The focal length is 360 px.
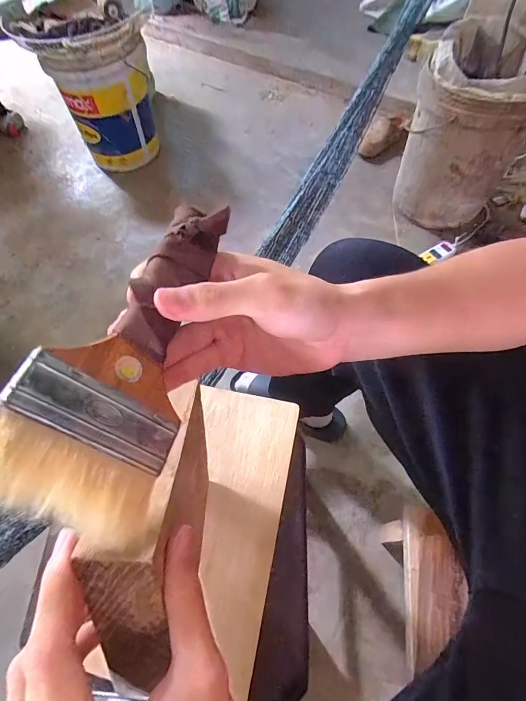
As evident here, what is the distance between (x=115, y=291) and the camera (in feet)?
3.74

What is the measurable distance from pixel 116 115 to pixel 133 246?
430 millimetres

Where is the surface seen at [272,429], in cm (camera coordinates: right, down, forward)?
(0.9, 8.3, 37.3)

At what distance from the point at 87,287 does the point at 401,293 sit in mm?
1069

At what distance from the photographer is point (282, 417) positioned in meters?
0.38

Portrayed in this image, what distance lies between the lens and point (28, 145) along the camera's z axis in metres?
1.47

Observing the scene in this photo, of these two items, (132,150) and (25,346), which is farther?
(132,150)

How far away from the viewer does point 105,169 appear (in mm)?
1394

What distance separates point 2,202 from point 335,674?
1580 mm

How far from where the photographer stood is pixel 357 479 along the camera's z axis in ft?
2.60

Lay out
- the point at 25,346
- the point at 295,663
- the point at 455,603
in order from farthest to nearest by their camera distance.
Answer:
1. the point at 25,346
2. the point at 455,603
3. the point at 295,663

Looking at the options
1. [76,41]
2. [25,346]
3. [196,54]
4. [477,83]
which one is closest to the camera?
[477,83]

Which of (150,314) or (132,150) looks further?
(132,150)

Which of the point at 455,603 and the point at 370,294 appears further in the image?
the point at 455,603

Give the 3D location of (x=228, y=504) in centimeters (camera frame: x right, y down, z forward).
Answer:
(-3.3, 14.8, 33.7)

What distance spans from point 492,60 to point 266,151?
0.74m

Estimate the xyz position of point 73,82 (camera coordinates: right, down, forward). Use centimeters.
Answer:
(-58.5, -81.7, 113.7)

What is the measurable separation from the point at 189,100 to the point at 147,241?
960 millimetres

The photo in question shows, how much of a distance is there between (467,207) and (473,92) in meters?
0.31

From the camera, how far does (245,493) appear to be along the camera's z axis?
0.34 metres

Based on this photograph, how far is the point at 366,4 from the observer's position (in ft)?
5.66

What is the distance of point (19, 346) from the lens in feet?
3.10

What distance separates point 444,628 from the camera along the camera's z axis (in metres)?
0.46
